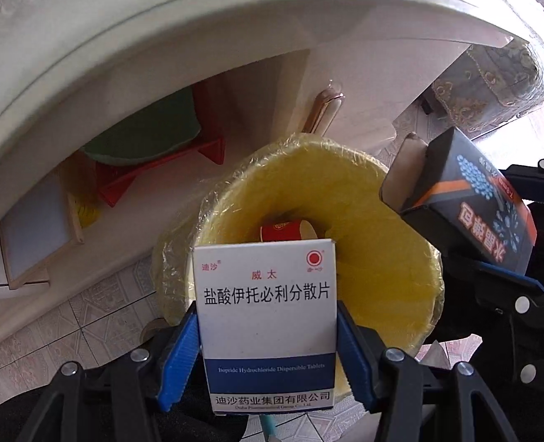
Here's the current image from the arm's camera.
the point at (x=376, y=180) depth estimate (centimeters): 25.1
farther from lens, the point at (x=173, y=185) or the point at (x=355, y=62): point at (x=173, y=185)
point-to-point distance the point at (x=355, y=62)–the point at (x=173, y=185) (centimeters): 31.4
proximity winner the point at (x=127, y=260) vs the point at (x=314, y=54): point at (x=314, y=54)
